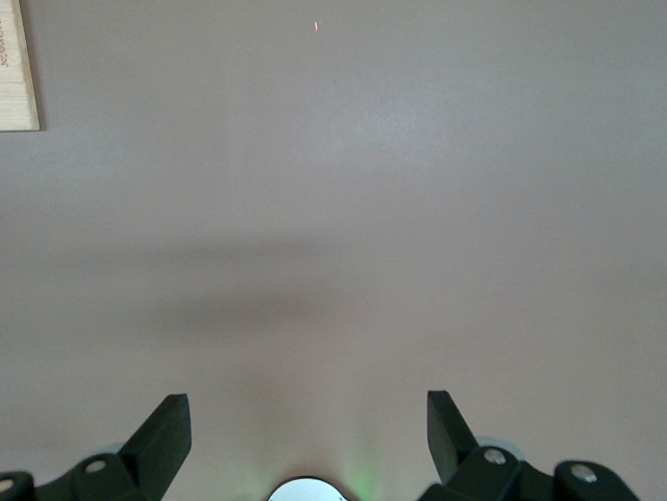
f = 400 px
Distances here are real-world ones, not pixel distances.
[request] How far off is pixel (412, 126) from pixel (342, 385)?
[reply] 43.1 centimetres
[request] depth check: pixel (412, 126) vs pixel (603, 442), which is farther
[reply] pixel (603, 442)
[request] Find the depth of pixel (309, 32).
[reply] 57.6 centimetres
